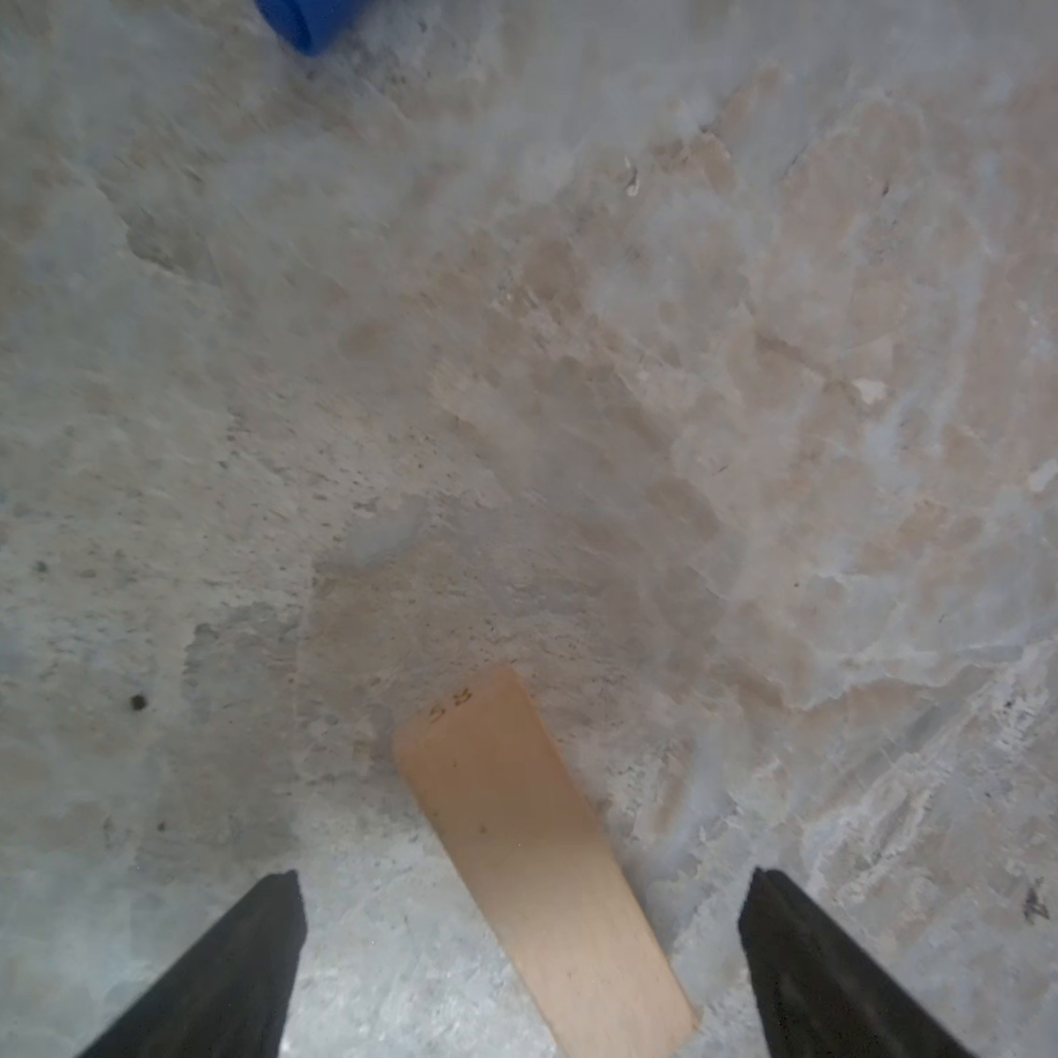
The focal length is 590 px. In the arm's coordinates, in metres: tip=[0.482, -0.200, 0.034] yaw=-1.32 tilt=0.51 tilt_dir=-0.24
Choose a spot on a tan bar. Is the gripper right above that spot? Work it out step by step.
Tan bar: pixel (532, 852)
Where the gripper would land: (507, 879)
Error right in the image ≈ 0.004 m
Error up in the image ≈ 0.004 m
Image right, in the arm's axes = (cos(yaw), sin(yaw)) = (cos(-1.32), sin(-1.32)) = (0.248, -0.969)
Image up, in the arm's axes = (-sin(yaw), cos(yaw)) = (0.969, 0.248)
Move = error right · image right + error up · image up = 0.004 · (0.248, -0.969) + 0.004 · (0.969, 0.248) = (0.005, -0.003) m
Goal = tip + move = (0.482, -0.200) + (0.005, -0.003) = (0.487, -0.203) m
Length of the move = √(0.005² + (-0.003)²) = 0.006 m
Lined up (within 0.02 m)? 0.006 < 0.02, so yes
